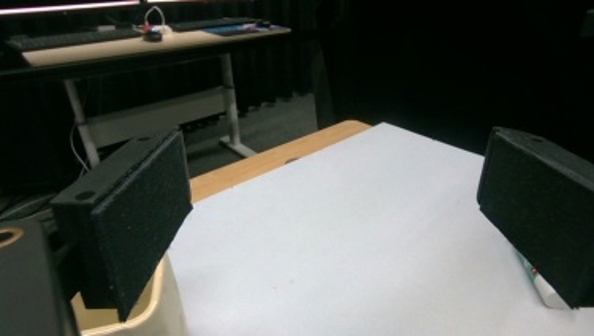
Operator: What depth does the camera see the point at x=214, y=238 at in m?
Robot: 0.457
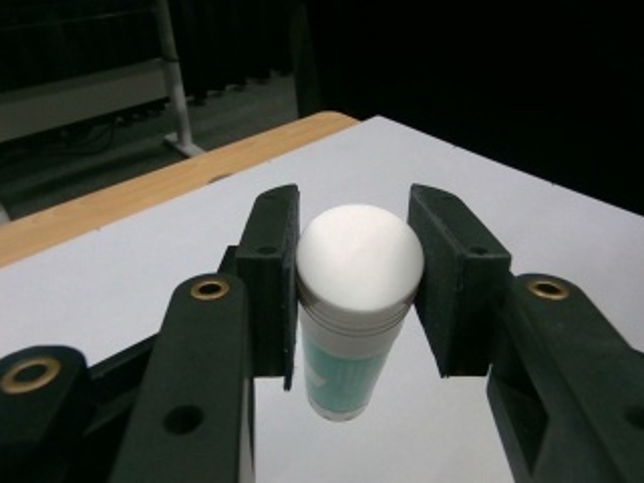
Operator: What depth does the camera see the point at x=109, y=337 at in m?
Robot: 0.305
